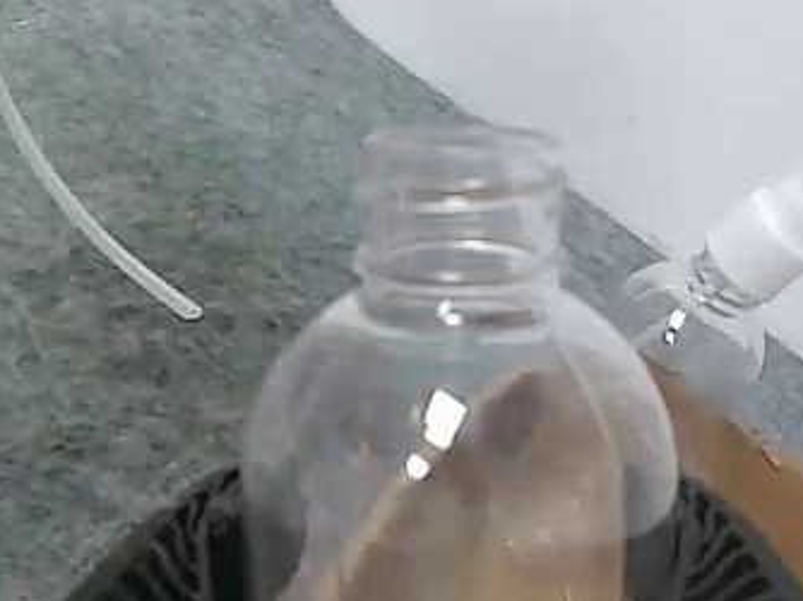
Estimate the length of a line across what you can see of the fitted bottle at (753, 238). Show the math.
Actual size ≈ 6.5 cm
Edges: (668, 369), (801, 166)
Size in pixels = √((801 - 668)² + (369 - 166)²) = 243 px
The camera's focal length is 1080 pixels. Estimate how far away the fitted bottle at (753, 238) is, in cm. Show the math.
Distance = focal length × actual size / size in pixels = 1080 × 6.5 / 243 = 28.9 cm
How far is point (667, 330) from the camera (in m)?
0.286
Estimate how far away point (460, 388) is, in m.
0.116
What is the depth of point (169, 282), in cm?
33.0
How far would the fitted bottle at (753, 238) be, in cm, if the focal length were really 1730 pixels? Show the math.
Distance = focal length × actual size / size in pixels = 1730 × 6.5 / 243 = 46.3 cm
